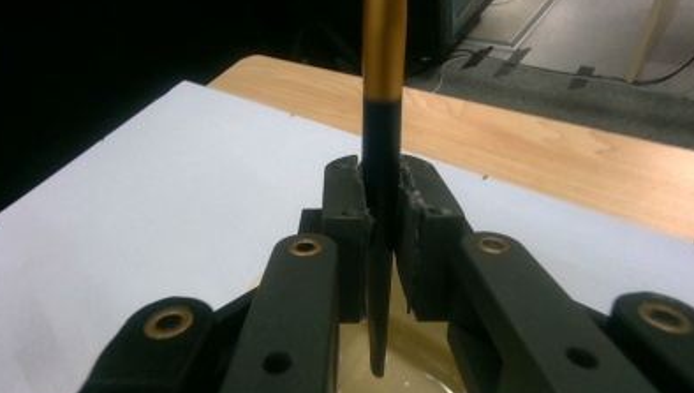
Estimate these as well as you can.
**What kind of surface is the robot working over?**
It is working over a light wooden table that is mostly covered by a white sheet.

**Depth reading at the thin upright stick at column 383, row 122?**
90 millimeters.

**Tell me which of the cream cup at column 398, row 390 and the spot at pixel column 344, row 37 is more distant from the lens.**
The spot at pixel column 344, row 37.

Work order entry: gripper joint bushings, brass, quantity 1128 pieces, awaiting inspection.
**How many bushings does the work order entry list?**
The entry lists 1128 pieces.

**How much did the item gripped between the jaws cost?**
The photo can't tell us what it cost, as no price is shown.

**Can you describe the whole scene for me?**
A dark gripper with brass-coloured rings at its joints is holding a slim gold and black stick upright. Below it is a pale yellowish, shiny object, on a white sheet laid over a wooden table. Behind the table there is a floor with strips of dark tape and some cables, and the left side of the background is very dark.

